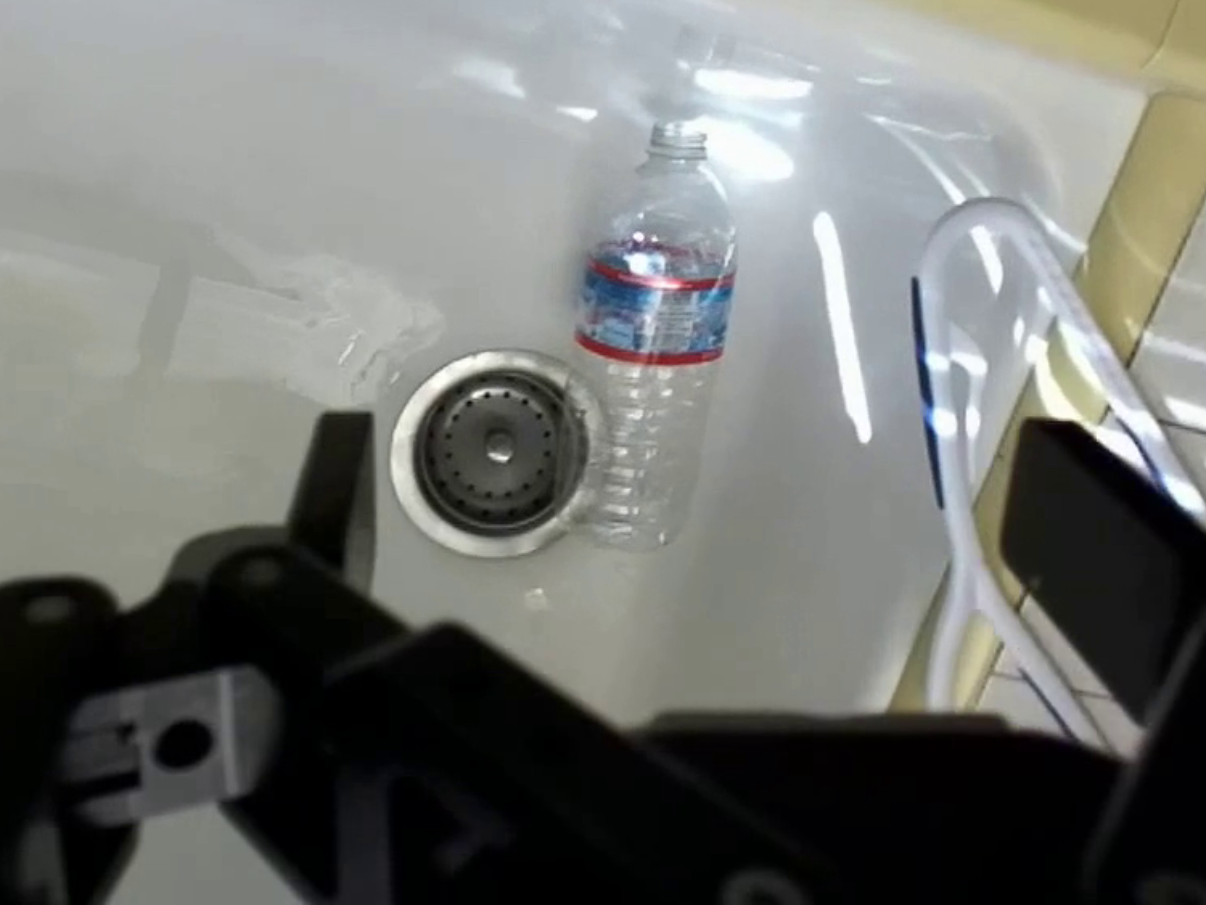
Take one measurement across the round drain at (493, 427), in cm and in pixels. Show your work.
Actual size ≈ 10.9 cm
Edge pixels: (486, 555), (498, 351)
Size in the image = √((498 − 486)² + (555 − 351)²) = 204 px
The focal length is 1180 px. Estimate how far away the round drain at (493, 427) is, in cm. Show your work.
Distance = focal length × actual size / size in the image = 1180 × 10.9 / 204 = 63.0 cm
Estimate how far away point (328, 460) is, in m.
0.141
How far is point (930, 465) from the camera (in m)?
0.457
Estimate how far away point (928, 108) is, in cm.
42.9
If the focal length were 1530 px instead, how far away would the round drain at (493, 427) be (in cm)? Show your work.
Distance = focal length × actual size / size in the image = 1530 × 10.9 / 204 = 81.8 cm
